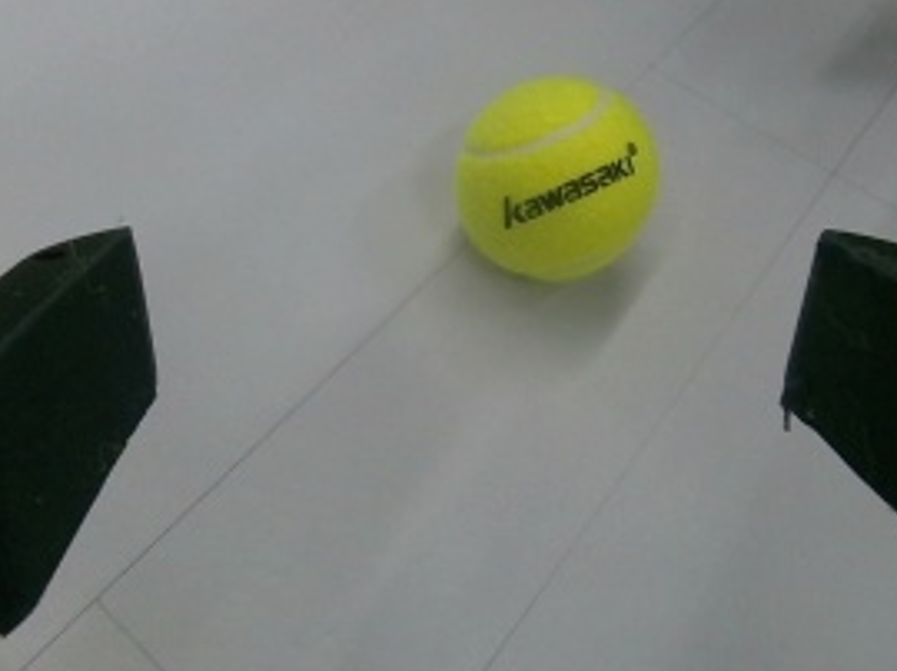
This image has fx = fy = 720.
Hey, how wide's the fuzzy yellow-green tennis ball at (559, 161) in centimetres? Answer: 6.0 centimetres, roughly.
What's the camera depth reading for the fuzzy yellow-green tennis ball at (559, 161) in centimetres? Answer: I'd estimate 21.2 centimetres.
